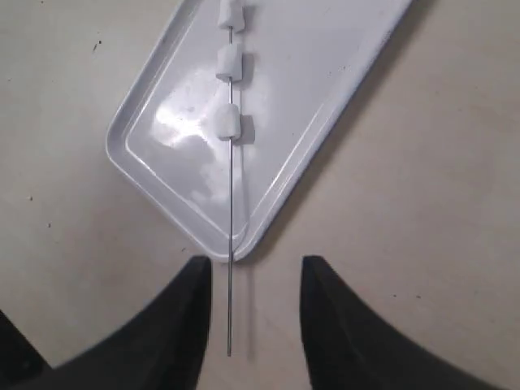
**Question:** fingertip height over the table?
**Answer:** 15.1 centimetres

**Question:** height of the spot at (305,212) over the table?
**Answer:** 0.0 centimetres

